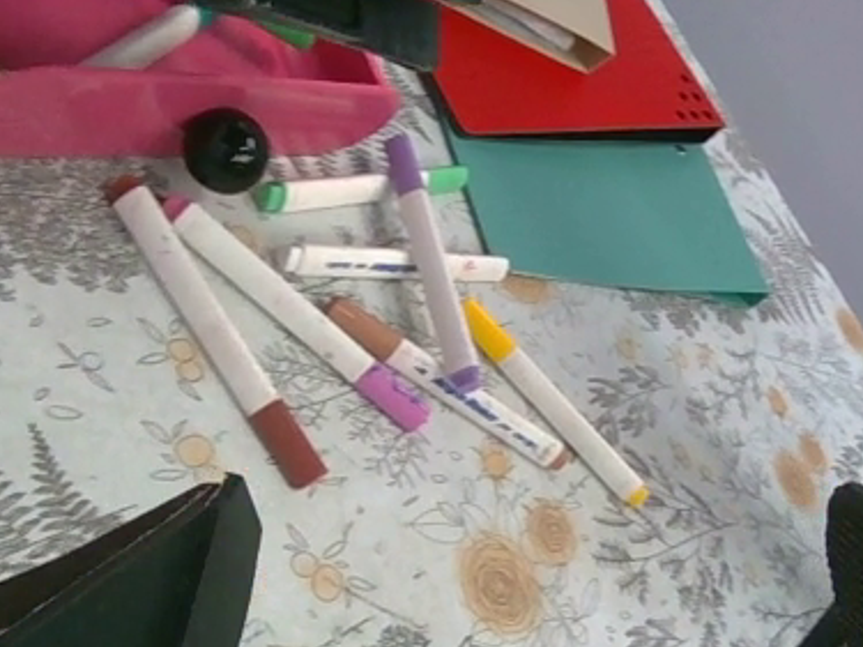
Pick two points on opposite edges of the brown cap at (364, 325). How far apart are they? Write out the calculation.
Physical size ≈ 3.1 cm
Edge pixels: (334, 298), (394, 352)
Size in pixels = √((394 − 334)² + (352 − 298)²) = 81 px
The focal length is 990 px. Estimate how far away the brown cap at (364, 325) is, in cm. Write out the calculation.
Distance = focal length × physical size / size in pixels = 990 × 3.1 / 81 = 37.9 cm
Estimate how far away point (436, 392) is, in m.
0.40
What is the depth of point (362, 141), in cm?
45.1
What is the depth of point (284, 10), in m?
0.23
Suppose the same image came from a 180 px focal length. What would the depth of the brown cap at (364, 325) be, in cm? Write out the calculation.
Distance = focal length × physical size / size in pixels = 180 × 3.1 / 81 = 6.9 cm
